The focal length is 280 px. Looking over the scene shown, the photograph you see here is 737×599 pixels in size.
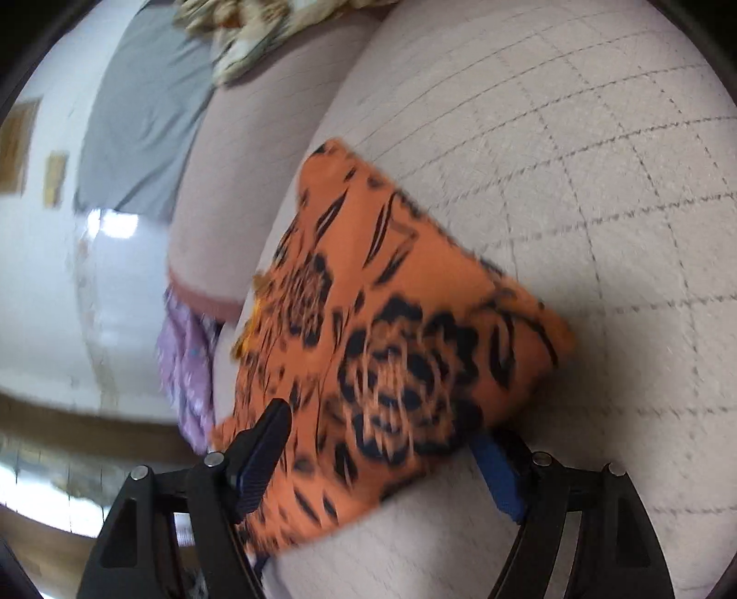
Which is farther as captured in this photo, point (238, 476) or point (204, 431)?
point (204, 431)

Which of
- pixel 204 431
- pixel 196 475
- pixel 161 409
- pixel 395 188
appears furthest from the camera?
pixel 161 409

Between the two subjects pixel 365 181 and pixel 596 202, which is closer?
pixel 596 202

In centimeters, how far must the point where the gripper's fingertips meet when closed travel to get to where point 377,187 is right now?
13.8

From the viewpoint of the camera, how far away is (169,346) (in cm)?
73.0

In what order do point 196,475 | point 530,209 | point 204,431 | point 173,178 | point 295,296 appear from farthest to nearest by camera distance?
point 204,431, point 173,178, point 295,296, point 530,209, point 196,475

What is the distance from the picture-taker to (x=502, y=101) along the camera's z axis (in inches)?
3.88

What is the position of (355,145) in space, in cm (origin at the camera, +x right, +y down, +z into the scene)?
(-1.5, -16.7, 22.7)

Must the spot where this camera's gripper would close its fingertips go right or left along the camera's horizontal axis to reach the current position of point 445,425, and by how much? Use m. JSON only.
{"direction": "right", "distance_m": 0.027}

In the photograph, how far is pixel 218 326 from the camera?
2.130ft

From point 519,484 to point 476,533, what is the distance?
5.7 cm

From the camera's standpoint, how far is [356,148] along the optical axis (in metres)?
0.225

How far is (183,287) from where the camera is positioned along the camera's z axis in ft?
1.735

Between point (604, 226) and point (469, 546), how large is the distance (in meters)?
0.141

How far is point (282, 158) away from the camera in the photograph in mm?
400

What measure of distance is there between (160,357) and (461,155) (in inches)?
40.39

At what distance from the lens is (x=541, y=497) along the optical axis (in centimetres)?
5.3

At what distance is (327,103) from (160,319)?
35.44 inches

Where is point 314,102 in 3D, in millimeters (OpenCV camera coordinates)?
(-93, -359, 348)

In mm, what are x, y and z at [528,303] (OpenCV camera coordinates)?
(56, -7, 91)

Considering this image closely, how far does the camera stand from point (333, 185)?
0.215m

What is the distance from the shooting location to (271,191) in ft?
1.420

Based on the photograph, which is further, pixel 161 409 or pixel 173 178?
pixel 161 409

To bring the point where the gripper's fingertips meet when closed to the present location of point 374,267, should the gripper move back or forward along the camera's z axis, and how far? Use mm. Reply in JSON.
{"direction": "forward", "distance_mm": 30}

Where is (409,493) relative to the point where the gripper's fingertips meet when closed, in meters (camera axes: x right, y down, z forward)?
(0.019, 0.053, 0.001)

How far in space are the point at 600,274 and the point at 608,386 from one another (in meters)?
0.036

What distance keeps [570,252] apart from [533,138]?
54mm
